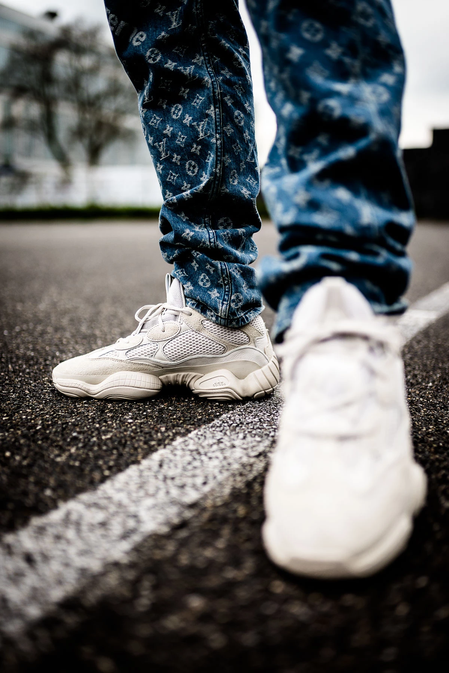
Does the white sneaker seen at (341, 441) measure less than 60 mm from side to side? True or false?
False.
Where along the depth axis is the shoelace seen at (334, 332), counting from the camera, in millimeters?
Approximately 598 mm.
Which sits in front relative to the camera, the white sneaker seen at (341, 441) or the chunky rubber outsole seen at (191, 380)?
The white sneaker.
